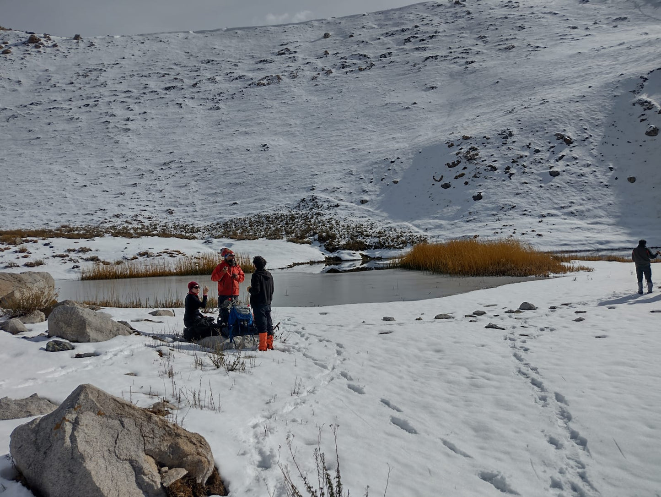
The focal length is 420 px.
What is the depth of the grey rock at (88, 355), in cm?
635.9
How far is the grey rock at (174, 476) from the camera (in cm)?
312.1
